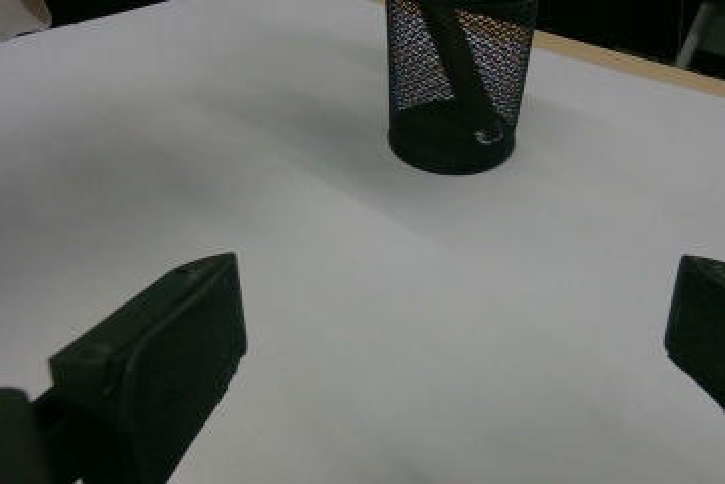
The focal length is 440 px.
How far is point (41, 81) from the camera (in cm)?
34.2
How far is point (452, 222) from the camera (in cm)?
23.6
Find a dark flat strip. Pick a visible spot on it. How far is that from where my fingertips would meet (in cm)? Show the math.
Where the fingertips would meet: pixel (448, 275), depth ≈ 11.2 cm
Dark flat strip: pixel (456, 61), depth ≈ 21.6 cm
Ahead = object depth - fingertip depth = 21.6 - 11.2 = 10.4 cm
Right of the fingertips ≈ 1.2 cm
Down from the fingertips ≈ -9.8 cm
Distance = √(ahead² + right² + down²) = √(10.4² + 1.2² + (-9.8)²) = 14.3 cm
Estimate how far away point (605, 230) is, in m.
0.233
